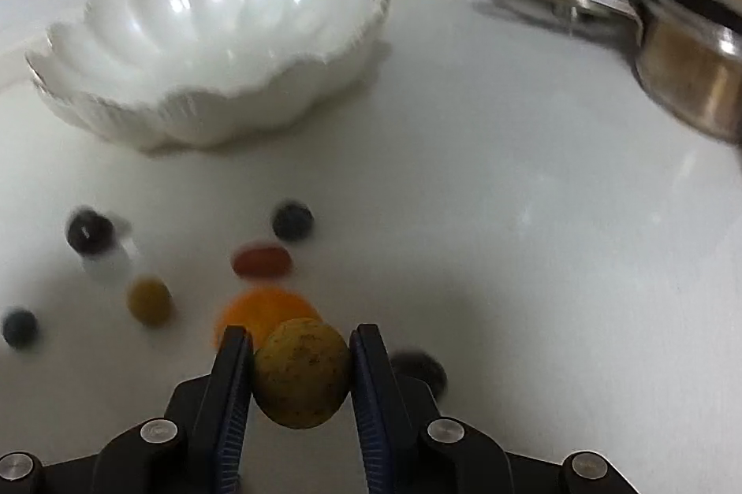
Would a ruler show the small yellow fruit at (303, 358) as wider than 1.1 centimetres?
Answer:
yep
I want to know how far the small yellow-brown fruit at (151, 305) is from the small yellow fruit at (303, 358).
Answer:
Best guess: 13.6 centimetres.
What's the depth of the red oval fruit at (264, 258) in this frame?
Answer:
23.8 centimetres.
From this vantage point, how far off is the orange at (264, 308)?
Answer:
Roughly 18.9 centimetres from the viewpoint.
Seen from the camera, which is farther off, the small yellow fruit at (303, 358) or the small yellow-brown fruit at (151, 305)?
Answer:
Farther: the small yellow-brown fruit
